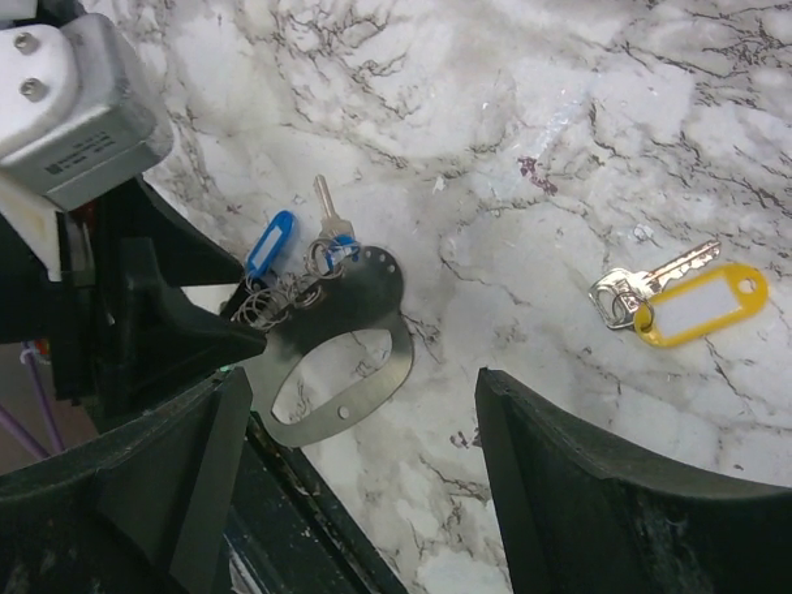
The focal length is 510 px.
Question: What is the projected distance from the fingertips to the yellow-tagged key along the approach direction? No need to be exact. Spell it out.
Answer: five centimetres

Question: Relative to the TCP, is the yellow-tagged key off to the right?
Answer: yes

